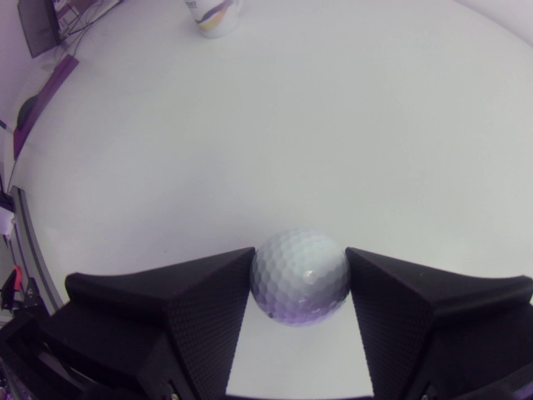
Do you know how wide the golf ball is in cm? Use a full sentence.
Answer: From the image, the width of the golf ball is estimated at 4.7 centimeters.
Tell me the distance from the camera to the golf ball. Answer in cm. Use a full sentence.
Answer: Relative to the camera, the golf ball sits at a depth of 10.4 centimeters.
